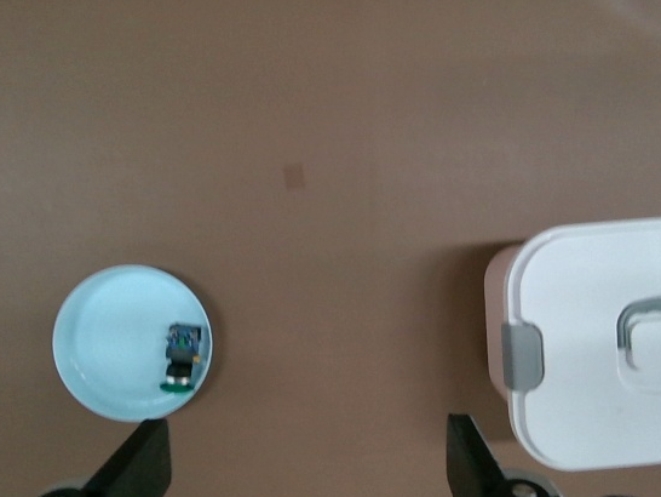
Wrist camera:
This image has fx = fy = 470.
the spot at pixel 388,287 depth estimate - 59 centimeters
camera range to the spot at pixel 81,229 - 57 centimeters
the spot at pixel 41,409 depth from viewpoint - 57 centimeters
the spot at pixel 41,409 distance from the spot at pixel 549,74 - 75 centimeters
